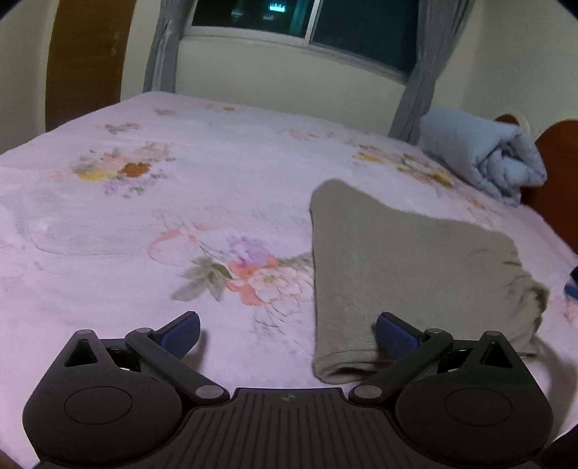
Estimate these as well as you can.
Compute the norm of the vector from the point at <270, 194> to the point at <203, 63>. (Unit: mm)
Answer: about 1609 millimeters
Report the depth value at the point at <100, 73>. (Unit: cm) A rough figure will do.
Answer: about 124 centimeters
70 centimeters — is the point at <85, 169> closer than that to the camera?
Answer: yes
